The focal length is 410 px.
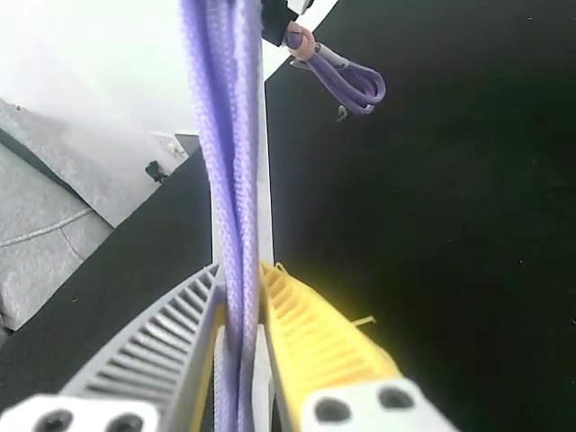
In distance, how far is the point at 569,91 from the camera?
32.5cm

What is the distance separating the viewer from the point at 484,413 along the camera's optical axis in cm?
20.0

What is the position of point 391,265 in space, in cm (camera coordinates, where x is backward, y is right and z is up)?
(-29.0, 7.4, -3.5)

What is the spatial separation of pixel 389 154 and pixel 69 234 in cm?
41.6

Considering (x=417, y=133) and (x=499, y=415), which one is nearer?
(x=499, y=415)

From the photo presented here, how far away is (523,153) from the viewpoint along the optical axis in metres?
0.303

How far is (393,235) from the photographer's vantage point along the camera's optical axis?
0.309 meters

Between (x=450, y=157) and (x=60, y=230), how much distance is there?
47.2 centimetres

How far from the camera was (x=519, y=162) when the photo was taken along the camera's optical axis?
29.8 cm

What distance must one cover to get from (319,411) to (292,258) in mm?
268

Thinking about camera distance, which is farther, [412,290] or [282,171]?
[282,171]

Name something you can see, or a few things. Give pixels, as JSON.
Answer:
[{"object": "pouch", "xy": [236, 180]}]

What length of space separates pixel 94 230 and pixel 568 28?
23.30 inches

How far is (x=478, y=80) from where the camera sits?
15.46 inches

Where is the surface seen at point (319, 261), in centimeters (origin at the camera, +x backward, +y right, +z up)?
(-32.6, 2.5, -3.7)

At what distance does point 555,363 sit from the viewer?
20.1 centimetres

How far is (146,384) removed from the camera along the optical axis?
82 mm

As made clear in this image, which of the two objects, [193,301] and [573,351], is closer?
[193,301]
